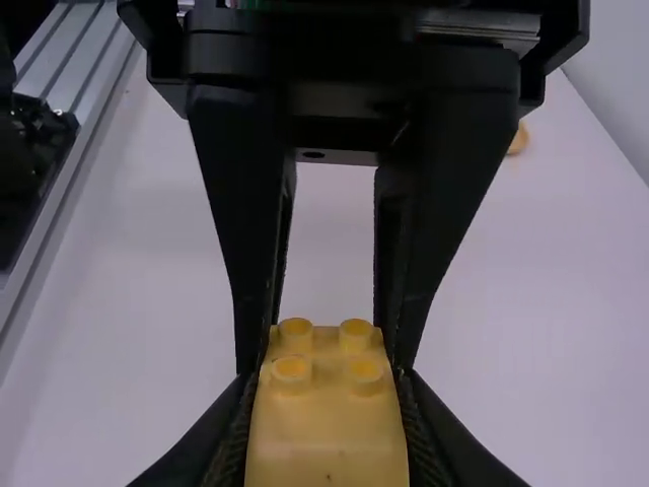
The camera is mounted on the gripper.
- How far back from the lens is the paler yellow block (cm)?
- Roughly 8.0 centimetres.
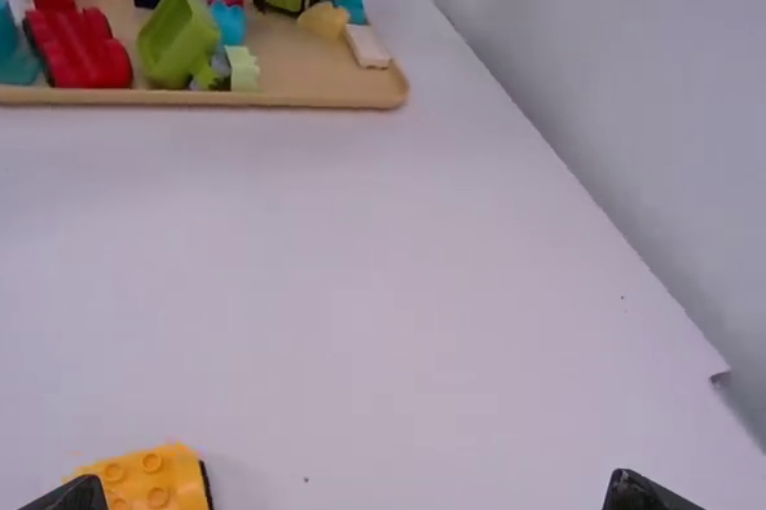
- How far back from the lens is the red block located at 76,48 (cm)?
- Roughly 38.6 centimetres.
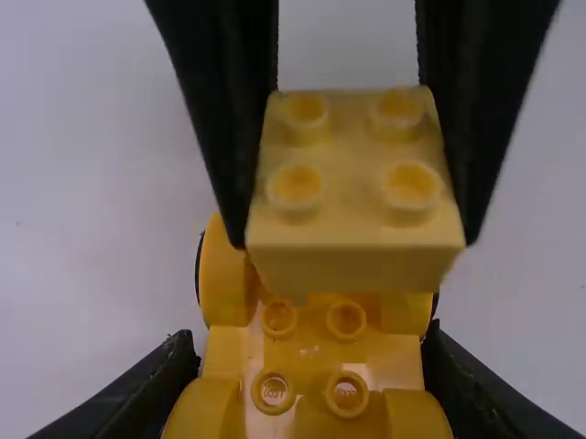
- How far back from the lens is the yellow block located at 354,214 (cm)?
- Roughly 5.7 centimetres.
